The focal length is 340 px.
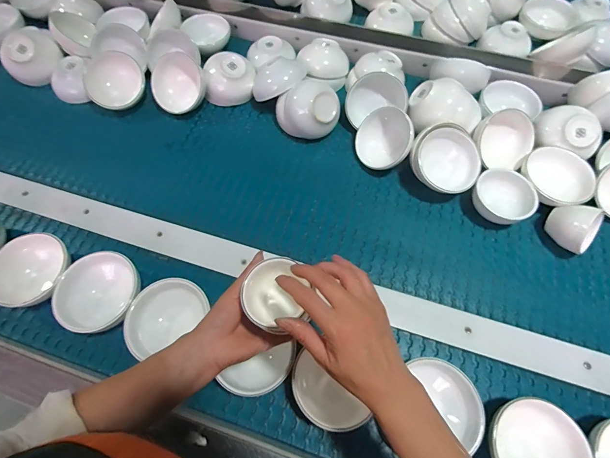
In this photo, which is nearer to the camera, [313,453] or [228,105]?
[313,453]

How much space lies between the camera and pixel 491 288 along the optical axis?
0.558m

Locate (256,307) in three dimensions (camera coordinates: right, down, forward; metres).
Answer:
(-0.056, 0.089, 0.394)

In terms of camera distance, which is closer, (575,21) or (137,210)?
(137,210)

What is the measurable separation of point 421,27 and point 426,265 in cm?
60.1

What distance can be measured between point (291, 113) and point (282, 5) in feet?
1.208

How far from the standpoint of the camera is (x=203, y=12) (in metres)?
0.764

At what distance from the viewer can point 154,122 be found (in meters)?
0.686

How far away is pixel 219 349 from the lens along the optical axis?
0.366 meters

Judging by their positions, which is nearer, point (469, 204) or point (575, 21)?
point (469, 204)

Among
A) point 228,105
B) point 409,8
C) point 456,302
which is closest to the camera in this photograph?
point 456,302

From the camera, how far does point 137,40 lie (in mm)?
756

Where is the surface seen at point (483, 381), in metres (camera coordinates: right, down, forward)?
(0.260, 0.221, 0.509)

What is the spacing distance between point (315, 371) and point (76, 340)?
0.362 metres

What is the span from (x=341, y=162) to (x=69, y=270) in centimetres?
48.8

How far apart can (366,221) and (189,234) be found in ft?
1.023

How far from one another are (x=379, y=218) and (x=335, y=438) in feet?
1.125

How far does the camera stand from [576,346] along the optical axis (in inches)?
20.73

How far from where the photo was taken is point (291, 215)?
0.603m

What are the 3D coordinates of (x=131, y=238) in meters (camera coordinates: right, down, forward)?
(-0.300, 0.015, 0.587)

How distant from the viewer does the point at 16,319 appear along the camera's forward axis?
0.527 meters

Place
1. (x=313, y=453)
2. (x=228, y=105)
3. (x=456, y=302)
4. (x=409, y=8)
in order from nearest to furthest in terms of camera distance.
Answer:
1. (x=313, y=453)
2. (x=456, y=302)
3. (x=228, y=105)
4. (x=409, y=8)

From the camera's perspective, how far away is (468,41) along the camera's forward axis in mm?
768
